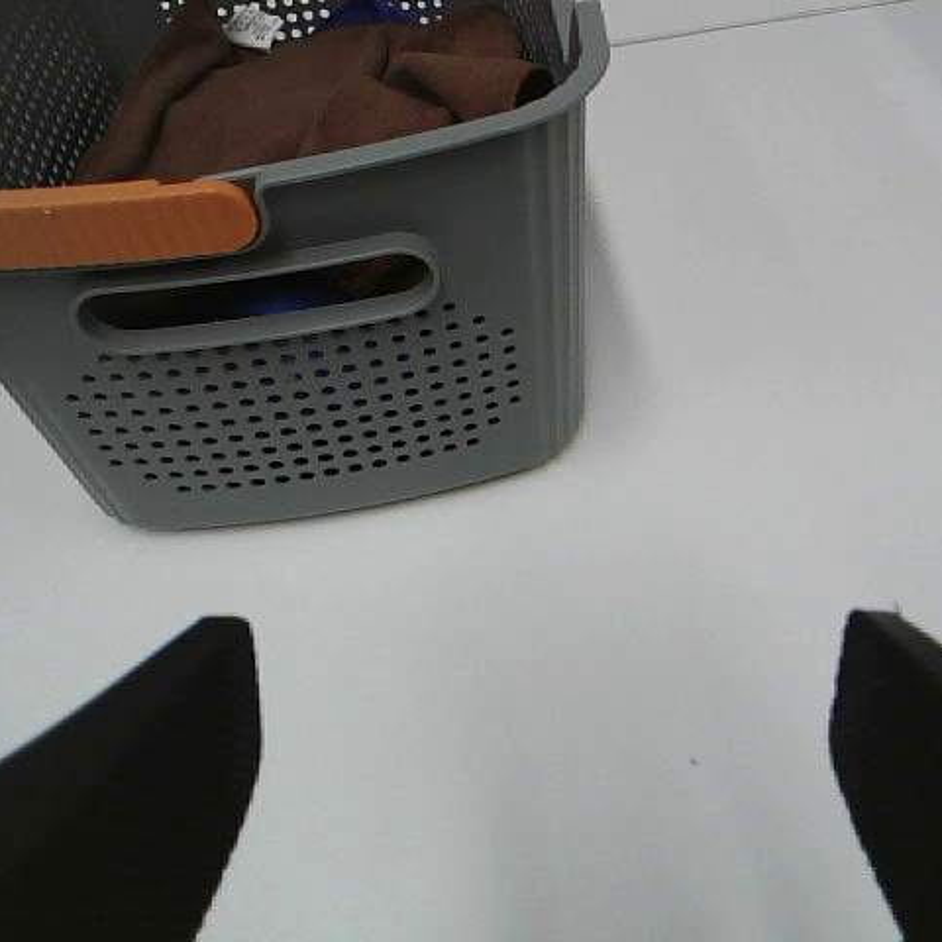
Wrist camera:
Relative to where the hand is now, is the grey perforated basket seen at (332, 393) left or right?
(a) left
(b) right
a
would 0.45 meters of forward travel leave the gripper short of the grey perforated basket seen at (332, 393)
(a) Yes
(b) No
b
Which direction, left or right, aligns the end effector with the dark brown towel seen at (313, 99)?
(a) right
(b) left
b
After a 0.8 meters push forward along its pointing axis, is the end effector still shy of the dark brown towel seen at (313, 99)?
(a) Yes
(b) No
b
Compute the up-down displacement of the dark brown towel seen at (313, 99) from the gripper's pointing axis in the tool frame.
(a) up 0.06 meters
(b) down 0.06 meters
a
